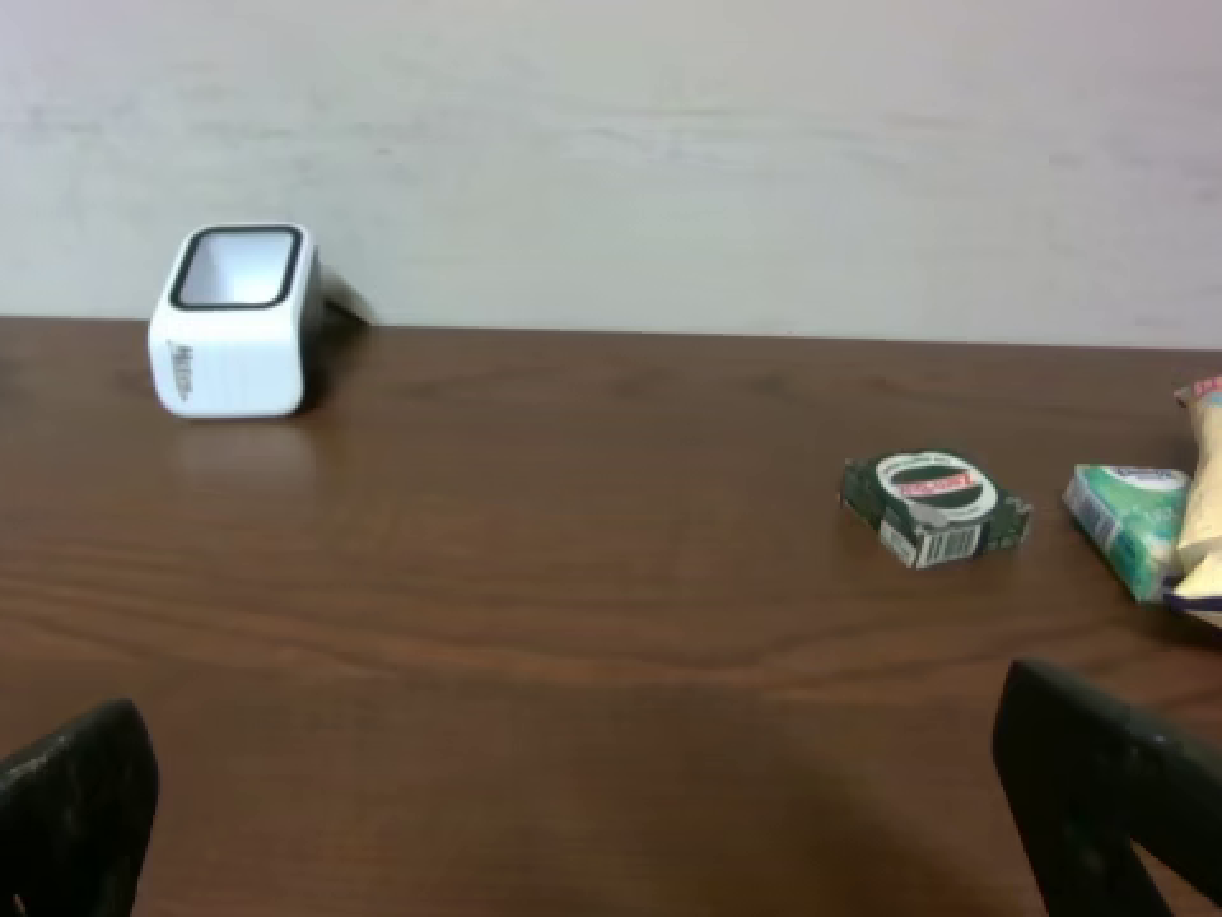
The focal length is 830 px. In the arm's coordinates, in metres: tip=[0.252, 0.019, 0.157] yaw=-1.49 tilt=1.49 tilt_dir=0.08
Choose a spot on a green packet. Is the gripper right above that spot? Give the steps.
Green packet: at (1129, 500)
Where the gripper would land: below the image
Offset right in the image ≈ 0.265 m
Offset up in the image ≈ 0.256 m
Image right, in the arm's axes = (cos(yaw), sin(yaw)) = (cos(-1.49), sin(-1.49)) = (0.081, -0.997)
Image up, in the arm's axes = (-sin(yaw), cos(yaw)) = (0.997, 0.081)
Move = offset right * image right + offset up * image up = 0.265 * (0.081, -0.997) + 0.256 * (0.997, 0.081) = (0.277, -0.243) m
New position = tip + move = (0.252, 0.019) + (0.277, -0.243) = (0.529, -0.224) m
Length of the move = sqrt(0.277^2 + (-0.243)^2) = 0.368 m
Lined up (within 0.02 m)? 0.368 >= 0.02, so no
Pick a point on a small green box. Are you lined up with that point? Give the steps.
Small green box: at (925, 497)
Where the gripper would land: below the image
Offset right in the image ≈ 0.174 m
Offset up in the image ≈ 0.264 m
Image right, in the arm's axes = (cos(yaw), sin(yaw)) = (cos(-1.49), sin(-1.49)) = (0.081, -0.997)
Image up, in the arm's axes = (-sin(yaw), cos(yaw)) = (0.997, 0.081)
Move = offset right * image right + offset up * image up = 0.174 * (0.081, -0.997) + 0.264 * (0.997, 0.081) = (0.277, -0.152) m
New position = tip + move = (0.252, 0.019) + (0.277, -0.152) = (0.529, -0.133) m
Length of the move = sqrt(0.277^2 + (-0.152)^2) = 0.316 m
Lined up (within 0.02 m)? 0.316 >= 0.02, so no
